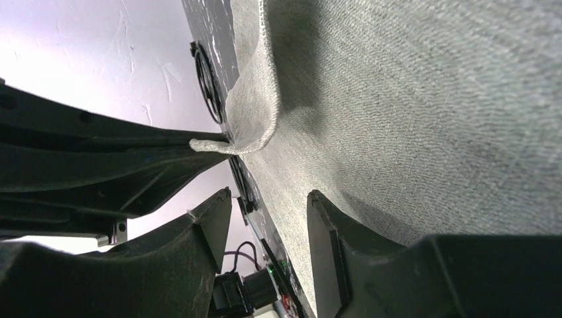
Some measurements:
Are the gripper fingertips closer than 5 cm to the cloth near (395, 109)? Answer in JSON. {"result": false}
